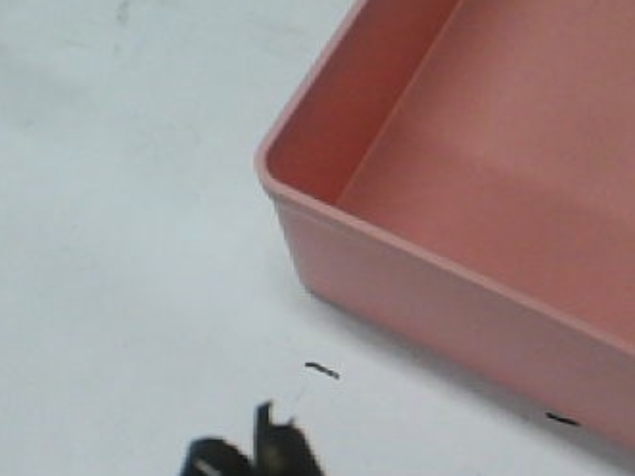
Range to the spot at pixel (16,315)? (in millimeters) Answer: The spot at pixel (16,315) lies at roughly 409 millimeters from the camera.
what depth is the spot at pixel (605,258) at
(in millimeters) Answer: The z-distance from the camera to the spot at pixel (605,258) is 415 millimeters.
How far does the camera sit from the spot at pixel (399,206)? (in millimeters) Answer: From where the picture was taken, the spot at pixel (399,206) is about 427 millimeters away.
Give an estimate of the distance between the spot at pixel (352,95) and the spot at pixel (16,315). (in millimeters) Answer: distance from the spot at pixel (352,95) to the spot at pixel (16,315) is roughly 175 millimeters
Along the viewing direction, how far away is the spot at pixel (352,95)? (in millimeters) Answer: The range from the camera to the spot at pixel (352,95) is 384 millimeters.
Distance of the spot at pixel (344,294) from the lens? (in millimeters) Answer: The spot at pixel (344,294) appears at a camera distance of 388 millimeters.
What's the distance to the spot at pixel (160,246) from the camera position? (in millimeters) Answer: The estimated depth of the spot at pixel (160,246) from the camera is 424 millimeters.
